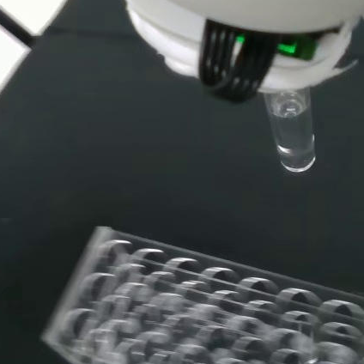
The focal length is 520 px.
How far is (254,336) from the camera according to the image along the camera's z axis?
35.2cm

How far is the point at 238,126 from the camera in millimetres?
478

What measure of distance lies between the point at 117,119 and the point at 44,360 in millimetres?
234

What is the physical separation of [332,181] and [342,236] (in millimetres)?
52

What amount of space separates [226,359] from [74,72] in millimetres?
352

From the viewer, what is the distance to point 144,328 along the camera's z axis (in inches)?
14.75

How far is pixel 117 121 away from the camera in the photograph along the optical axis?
51.0 cm

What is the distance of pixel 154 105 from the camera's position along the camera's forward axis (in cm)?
51.5

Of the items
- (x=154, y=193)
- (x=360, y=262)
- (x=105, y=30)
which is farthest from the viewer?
(x=105, y=30)

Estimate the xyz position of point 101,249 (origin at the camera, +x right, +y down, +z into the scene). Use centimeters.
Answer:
(-5.5, 4.6, 36.2)

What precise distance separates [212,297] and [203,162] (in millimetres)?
131

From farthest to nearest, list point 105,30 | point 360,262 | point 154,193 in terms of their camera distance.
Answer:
point 105,30 → point 154,193 → point 360,262

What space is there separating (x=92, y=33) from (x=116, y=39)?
3.4cm

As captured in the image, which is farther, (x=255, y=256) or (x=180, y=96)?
(x=180, y=96)

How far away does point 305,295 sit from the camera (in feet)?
1.207

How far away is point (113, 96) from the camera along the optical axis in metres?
0.533

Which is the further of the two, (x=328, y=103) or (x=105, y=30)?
(x=105, y=30)

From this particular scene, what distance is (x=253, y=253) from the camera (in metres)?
0.399

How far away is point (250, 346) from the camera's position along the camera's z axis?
13.75 inches

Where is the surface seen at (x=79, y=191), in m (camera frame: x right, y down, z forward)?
(-0.091, 0.009, 0.466)

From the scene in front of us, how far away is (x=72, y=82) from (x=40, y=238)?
18.9cm

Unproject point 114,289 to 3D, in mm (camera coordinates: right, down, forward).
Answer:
(-50, 80, 390)

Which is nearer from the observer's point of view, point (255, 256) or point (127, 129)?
point (255, 256)
